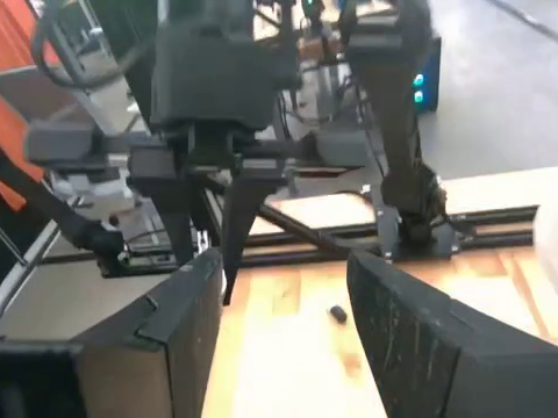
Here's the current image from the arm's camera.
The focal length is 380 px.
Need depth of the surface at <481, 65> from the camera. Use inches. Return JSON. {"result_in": 112.3}
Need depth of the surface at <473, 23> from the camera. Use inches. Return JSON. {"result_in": 137.9}
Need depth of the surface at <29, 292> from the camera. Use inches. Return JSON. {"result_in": 79.6}
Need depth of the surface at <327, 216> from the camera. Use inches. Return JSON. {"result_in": 31.2}
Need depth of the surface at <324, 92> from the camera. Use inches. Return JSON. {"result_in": 103.8}
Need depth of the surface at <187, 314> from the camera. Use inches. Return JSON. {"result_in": 2.7}
